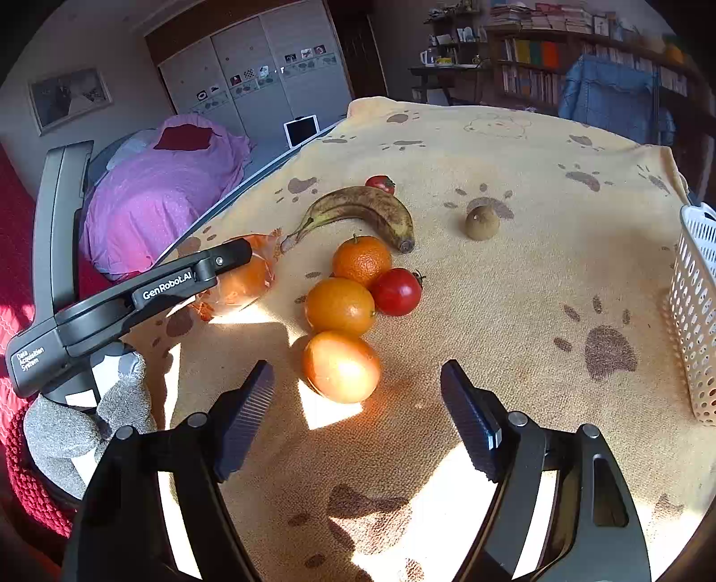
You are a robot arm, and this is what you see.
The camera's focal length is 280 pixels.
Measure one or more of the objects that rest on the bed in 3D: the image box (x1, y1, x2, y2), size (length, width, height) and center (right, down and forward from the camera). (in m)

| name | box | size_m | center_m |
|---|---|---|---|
| orange fruit | [303, 331, 381, 404] | [0.036, 0.030, 0.032] | [-0.007, 0.043, 0.138] |
| red tomato | [371, 268, 423, 316] | [0.030, 0.021, 0.024] | [0.025, 0.003, 0.169] |

